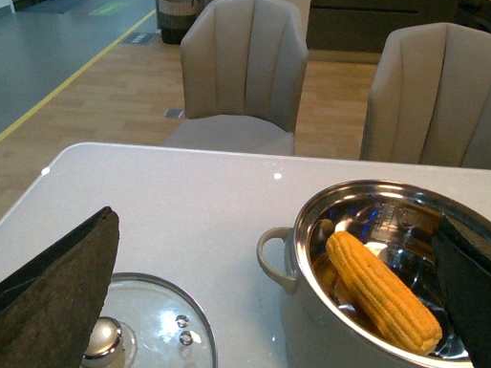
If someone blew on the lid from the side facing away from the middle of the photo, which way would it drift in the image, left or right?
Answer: Right
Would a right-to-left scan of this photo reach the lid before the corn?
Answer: No
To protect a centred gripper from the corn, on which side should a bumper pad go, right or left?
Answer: Right
